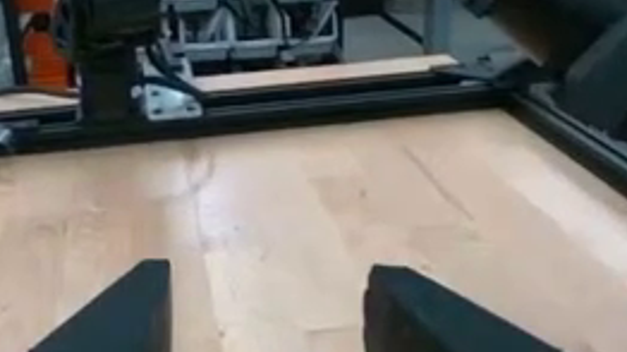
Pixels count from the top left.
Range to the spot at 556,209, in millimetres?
556 millimetres
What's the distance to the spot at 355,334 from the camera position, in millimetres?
424 millimetres
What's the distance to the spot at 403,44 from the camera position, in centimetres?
323.4 centimetres
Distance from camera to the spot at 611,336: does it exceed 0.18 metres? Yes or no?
yes
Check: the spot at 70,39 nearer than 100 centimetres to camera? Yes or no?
yes
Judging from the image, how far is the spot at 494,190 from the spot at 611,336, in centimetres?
17.2 centimetres
